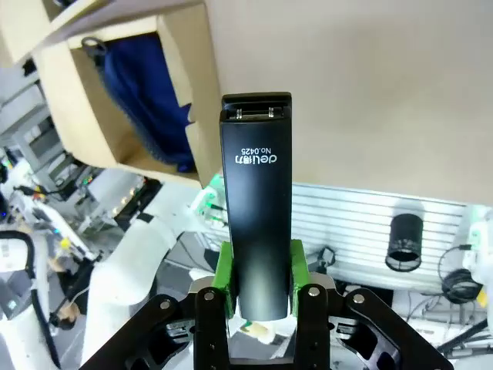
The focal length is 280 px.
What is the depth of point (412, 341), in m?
0.07
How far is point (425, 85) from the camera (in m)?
0.24
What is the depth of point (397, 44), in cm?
22.8
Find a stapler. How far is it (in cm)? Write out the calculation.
Pixel: (256, 193)
Edges: (227, 206), (291, 206)
Apparent size = 291 − 227 = 64 px
Physical size ≈ 2.7 cm
Depth = focal length × physical size / apparent size = 280 × 2.7 / 64 = 11.8 cm
